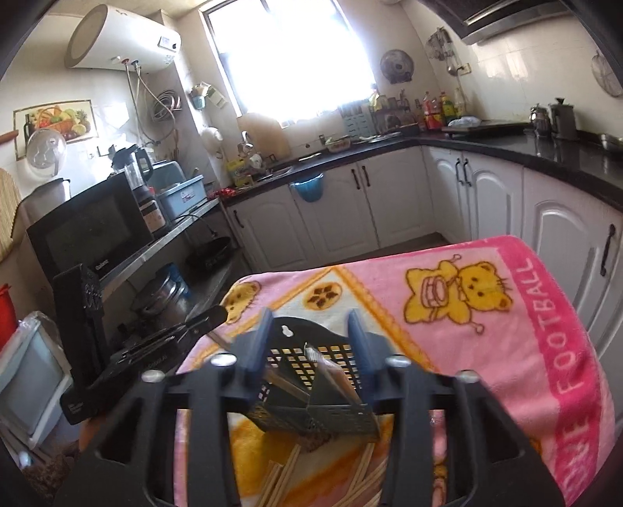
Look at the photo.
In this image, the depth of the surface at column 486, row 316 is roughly 1.0 ft.
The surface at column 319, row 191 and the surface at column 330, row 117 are 2.7 ft apart.
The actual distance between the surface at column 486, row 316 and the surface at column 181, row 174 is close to 5.3 ft.
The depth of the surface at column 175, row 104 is 4.1 ft.
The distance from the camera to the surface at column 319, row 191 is 4.2 ft.
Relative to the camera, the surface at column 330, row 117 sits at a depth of 5.4 ft.
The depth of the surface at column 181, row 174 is 4.2 ft.
